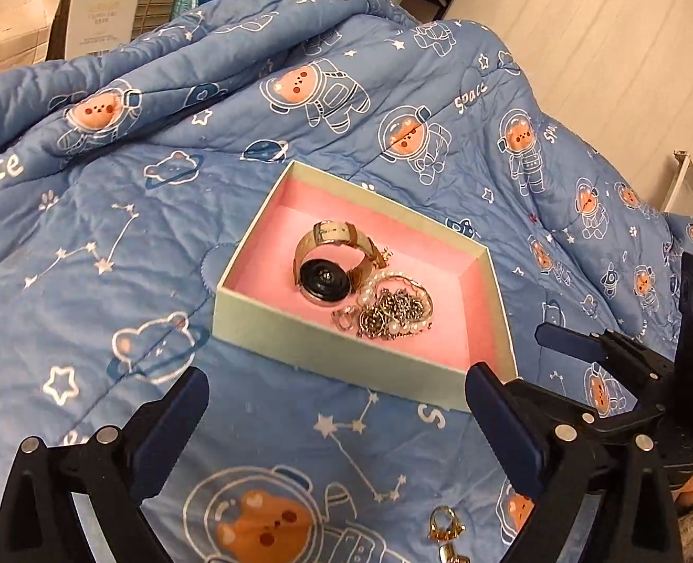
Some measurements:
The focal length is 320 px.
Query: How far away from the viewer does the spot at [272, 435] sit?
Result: 15.6cm
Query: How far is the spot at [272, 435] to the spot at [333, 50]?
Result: 41.0cm
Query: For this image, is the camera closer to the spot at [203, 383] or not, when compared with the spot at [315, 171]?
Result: yep
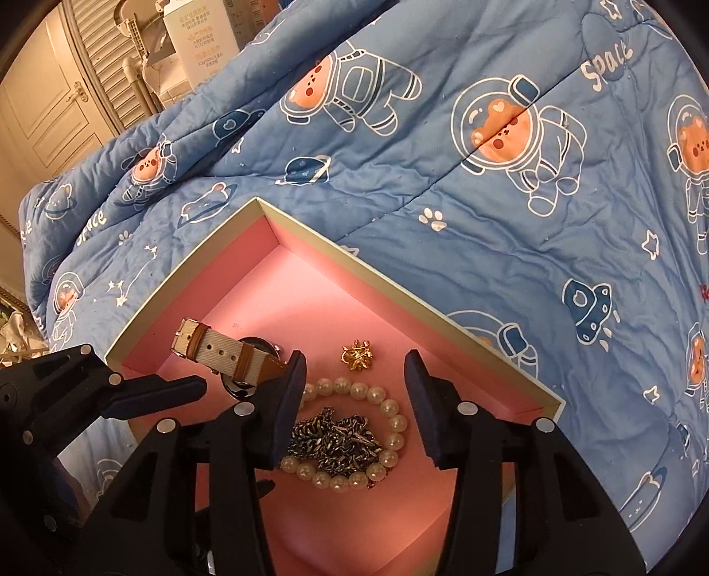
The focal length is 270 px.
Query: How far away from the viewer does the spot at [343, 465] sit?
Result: 11.4cm
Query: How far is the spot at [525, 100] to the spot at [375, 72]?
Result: 10.3cm
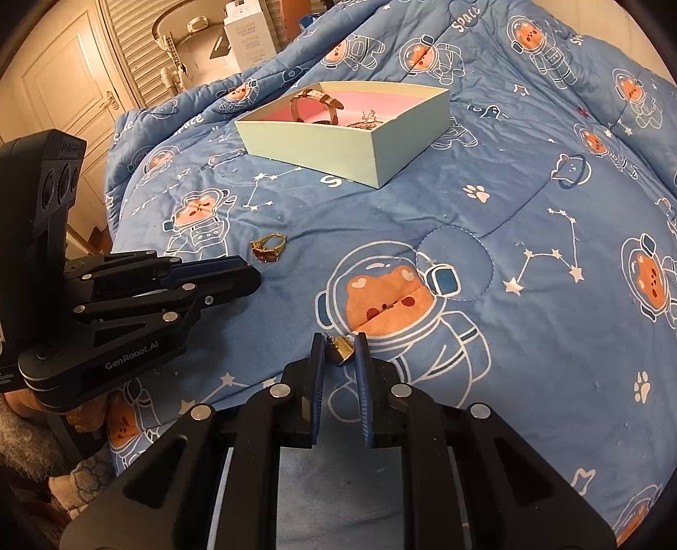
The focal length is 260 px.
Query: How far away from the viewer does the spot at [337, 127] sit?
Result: 16.9cm
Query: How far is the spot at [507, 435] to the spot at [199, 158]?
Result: 41.9cm
